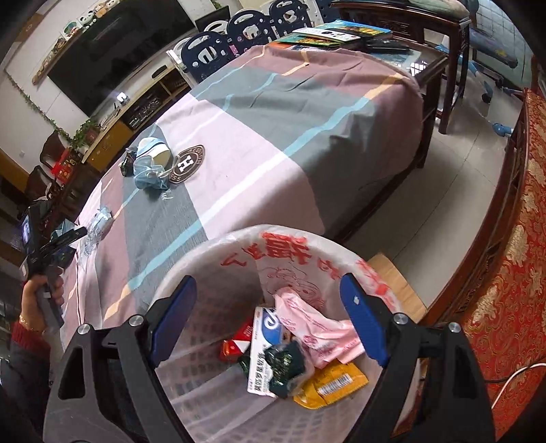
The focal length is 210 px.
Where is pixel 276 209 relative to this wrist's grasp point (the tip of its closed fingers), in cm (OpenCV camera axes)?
(0.5, -5.0, 10.7)

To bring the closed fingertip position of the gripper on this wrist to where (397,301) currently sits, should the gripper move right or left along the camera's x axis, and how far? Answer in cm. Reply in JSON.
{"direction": "right", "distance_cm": 9.3}

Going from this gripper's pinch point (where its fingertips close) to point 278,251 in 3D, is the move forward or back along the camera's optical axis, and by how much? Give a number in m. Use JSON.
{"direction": "forward", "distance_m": 0.072}

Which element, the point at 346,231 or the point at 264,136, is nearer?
the point at 264,136

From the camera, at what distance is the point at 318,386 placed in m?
0.193

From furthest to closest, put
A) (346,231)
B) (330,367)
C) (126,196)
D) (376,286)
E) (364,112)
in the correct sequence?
(346,231) → (126,196) → (364,112) → (330,367) → (376,286)

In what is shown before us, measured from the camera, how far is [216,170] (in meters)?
0.280

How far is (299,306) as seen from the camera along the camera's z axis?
0.229 m

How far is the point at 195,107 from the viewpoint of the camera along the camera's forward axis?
0.400 m

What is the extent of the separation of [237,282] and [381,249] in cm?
49.3

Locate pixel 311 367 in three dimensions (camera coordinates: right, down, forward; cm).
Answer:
(4.9, 17.6, 20.4)

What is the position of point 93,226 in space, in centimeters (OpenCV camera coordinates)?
(-39.3, 1.1, 34.3)

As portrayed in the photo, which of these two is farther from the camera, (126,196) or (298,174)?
(126,196)

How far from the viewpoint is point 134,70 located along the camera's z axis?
1581mm

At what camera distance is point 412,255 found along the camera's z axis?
1.724 ft

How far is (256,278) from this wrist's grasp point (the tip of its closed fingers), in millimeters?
128

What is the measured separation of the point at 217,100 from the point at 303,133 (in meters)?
0.236

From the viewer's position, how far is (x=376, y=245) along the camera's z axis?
1.904ft

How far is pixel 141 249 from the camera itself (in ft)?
0.904

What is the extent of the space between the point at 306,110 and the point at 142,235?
12.26 inches

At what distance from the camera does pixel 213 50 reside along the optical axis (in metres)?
1.082

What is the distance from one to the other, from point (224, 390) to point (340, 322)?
0.195 m

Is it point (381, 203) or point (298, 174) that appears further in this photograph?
point (381, 203)

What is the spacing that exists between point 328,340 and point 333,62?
1.461 feet

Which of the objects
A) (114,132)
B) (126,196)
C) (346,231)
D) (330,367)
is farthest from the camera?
(114,132)

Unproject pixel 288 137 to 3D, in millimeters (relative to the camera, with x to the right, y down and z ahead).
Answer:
(24, -107, 255)

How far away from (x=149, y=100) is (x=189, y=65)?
1.001m
